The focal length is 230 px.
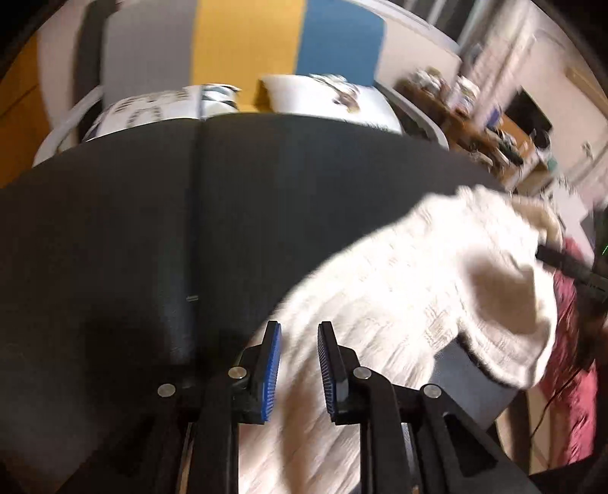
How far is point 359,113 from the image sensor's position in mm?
659

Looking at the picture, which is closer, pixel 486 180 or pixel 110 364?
pixel 110 364

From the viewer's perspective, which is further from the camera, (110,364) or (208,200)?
(208,200)

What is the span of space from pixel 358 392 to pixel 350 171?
0.29 m

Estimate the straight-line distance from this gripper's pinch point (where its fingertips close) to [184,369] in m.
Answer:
0.09

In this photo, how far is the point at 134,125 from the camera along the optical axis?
0.42 m

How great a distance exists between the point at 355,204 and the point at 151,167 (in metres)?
0.26

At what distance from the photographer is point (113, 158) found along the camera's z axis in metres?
0.23

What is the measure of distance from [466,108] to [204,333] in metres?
1.61

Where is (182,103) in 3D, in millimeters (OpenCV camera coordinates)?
(-323, -447, 476)

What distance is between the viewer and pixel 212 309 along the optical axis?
16.7cm

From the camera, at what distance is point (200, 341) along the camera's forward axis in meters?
0.15

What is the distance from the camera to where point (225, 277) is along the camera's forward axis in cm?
18.2

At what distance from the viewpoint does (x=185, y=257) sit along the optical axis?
0.602 ft

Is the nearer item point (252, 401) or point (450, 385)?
point (252, 401)

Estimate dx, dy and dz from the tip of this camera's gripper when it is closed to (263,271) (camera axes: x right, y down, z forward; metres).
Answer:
(-0.029, -0.029, 0.062)

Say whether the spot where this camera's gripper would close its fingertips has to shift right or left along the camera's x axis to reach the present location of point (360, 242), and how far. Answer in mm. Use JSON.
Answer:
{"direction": "right", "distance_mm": 62}

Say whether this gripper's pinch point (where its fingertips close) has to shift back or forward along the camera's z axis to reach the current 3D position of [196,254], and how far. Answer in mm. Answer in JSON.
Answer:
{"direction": "forward", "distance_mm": 57}

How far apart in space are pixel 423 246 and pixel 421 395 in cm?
22.3

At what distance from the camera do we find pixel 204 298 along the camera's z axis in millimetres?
169

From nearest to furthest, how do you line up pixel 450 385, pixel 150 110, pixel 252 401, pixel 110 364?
pixel 252 401
pixel 110 364
pixel 450 385
pixel 150 110

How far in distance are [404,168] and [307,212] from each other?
0.23 metres

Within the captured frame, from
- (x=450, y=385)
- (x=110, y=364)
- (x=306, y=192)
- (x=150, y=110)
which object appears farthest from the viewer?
(x=150, y=110)

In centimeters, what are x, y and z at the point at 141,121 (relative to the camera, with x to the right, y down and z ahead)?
(-42.1, -38.3, 42.9)

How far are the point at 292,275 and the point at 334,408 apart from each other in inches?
5.33

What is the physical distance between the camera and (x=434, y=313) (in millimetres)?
200

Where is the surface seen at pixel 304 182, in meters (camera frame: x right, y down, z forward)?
(0.006, -0.095, 0.261)
